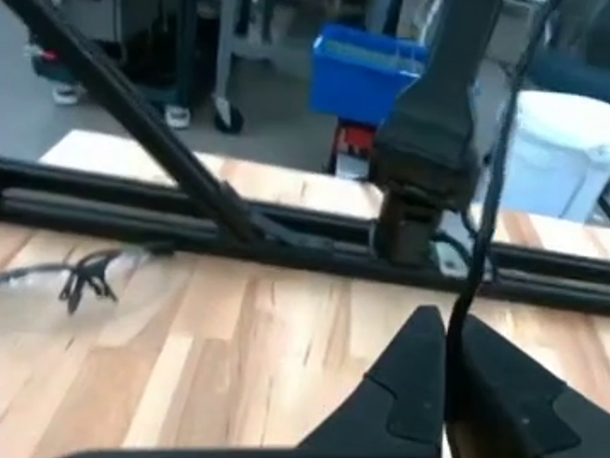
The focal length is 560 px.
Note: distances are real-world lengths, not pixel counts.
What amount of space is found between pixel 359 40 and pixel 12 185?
168.3 cm

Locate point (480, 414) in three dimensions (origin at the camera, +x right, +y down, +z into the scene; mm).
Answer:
(25, 26, 75)

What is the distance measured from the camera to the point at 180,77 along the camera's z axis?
236.5 centimetres

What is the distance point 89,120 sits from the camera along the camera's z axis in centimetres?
233.9

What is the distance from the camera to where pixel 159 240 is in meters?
0.490

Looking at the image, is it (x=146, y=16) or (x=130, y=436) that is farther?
(x=146, y=16)

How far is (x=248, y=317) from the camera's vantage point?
0.438 m

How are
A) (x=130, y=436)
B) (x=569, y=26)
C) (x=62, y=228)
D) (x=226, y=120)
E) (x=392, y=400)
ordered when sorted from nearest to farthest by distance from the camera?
(x=392, y=400), (x=130, y=436), (x=62, y=228), (x=226, y=120), (x=569, y=26)

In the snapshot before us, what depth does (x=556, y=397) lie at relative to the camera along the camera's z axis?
0.066 metres

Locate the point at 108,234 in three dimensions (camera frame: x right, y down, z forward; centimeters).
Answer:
(-15.9, 0.5, 49.0)

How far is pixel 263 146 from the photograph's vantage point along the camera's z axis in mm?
2400

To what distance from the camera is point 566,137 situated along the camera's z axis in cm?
143.2

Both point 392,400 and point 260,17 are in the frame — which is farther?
point 260,17

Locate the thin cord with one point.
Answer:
(465,296)

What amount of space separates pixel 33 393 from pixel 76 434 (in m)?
0.042

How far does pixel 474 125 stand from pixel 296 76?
9.282 feet

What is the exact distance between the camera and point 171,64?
2488 millimetres

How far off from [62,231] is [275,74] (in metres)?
2.752
